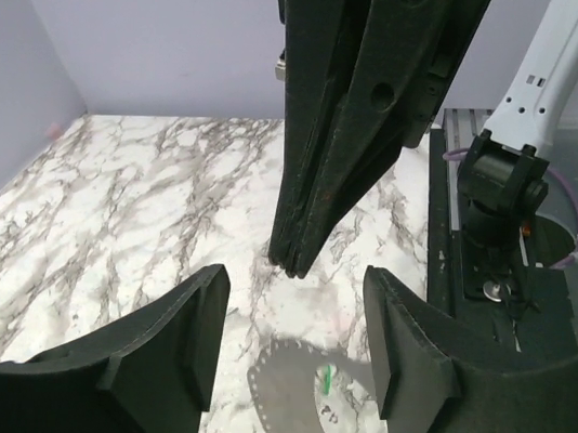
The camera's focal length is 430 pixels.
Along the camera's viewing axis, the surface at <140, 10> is 0.762 m out.
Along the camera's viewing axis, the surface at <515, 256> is 0.502 m out.
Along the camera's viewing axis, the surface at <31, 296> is 0.565 m out.
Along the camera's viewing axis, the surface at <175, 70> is 0.827 m out.
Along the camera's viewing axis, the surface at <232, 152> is 0.746 m out.
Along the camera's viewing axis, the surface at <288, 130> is 0.156 m out.
